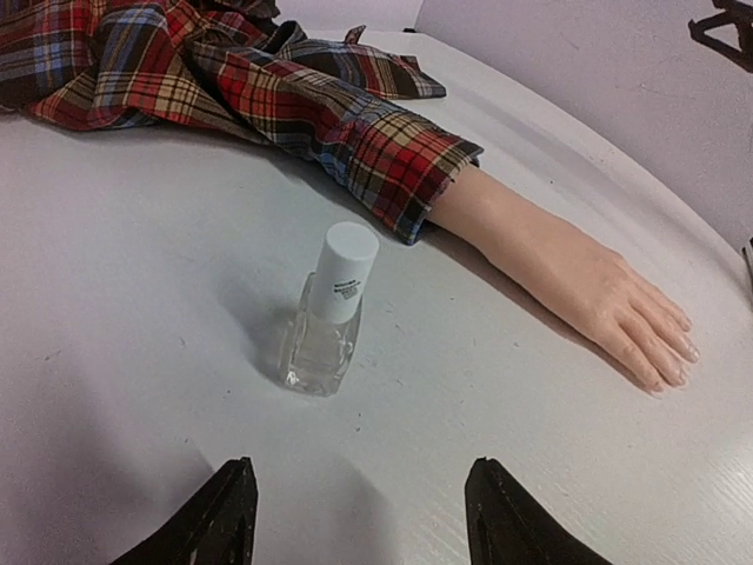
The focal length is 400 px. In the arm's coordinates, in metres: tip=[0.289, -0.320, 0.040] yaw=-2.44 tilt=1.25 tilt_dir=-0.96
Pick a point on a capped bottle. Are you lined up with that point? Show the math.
Capped bottle: at (320, 336)
Spot straight below the gripper: (337, 507)
Gap right in the picture ≈ -0.014 m
Gap up in the picture ≈ 0.048 m
Picture right, in the arm's axes = (cos(yaw), sin(yaw)) = (cos(-2.44), sin(-2.44)) = (-0.764, -0.645)
Picture up, in the arm's axes = (-sin(yaw), cos(yaw)) = (0.645, -0.764)
Move = gap right * picture right + gap up * picture up = -0.014 * (-0.764, -0.645) + 0.048 * (0.645, -0.764) = (0.042, -0.028) m
Goal = tip + move = (0.289, -0.320) + (0.042, -0.028) = (0.331, -0.348) m
Distance to move = sqrt(0.042^2 + (-0.028)^2) = 0.050 m
Lined up (within 0.02 m)? 0.050 >= 0.02, so no
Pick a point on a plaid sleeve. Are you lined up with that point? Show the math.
Plaid sleeve: at (388, 165)
Spot straight below the gripper: (337, 507)
Gap right in the picture ≈ 0.009 m
Gap up in the picture ≈ 0.152 m
Picture right, in the arm's axes = (cos(yaw), sin(yaw)) = (cos(-2.44), sin(-2.44)) = (-0.764, -0.645)
Picture up, in the arm's axes = (-sin(yaw), cos(yaw)) = (0.645, -0.764)
Move = gap right * picture right + gap up * picture up = 0.009 * (-0.764, -0.645) + 0.152 * (0.645, -0.764) = (0.091, -0.122) m
Goal = tip + move = (0.289, -0.320) + (0.091, -0.122) = (0.380, -0.442) m
Distance to move = sqrt(0.091^2 + (-0.122)^2) = 0.152 m
Lined up (within 0.02 m)? 0.152 >= 0.02, so no
